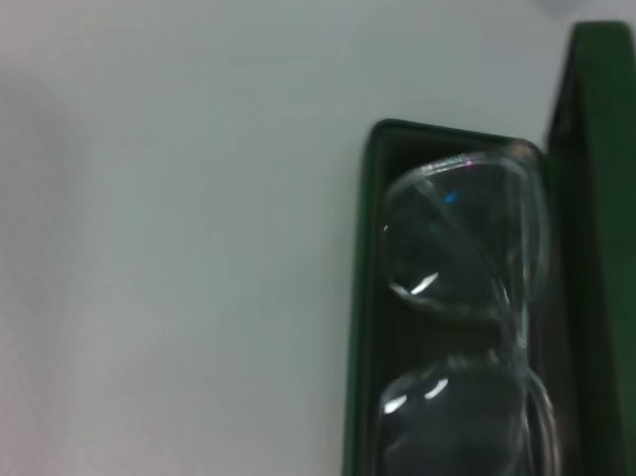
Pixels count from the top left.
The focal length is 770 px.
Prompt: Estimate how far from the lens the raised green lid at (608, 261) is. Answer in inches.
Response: 7.4 in

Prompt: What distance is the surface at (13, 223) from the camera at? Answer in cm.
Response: 25.1 cm

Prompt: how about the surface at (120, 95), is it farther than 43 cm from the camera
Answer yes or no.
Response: No

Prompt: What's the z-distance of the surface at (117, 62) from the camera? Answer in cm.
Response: 28.9 cm

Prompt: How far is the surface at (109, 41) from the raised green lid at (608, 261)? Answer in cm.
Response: 19.9 cm

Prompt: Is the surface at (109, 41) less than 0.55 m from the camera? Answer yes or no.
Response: Yes

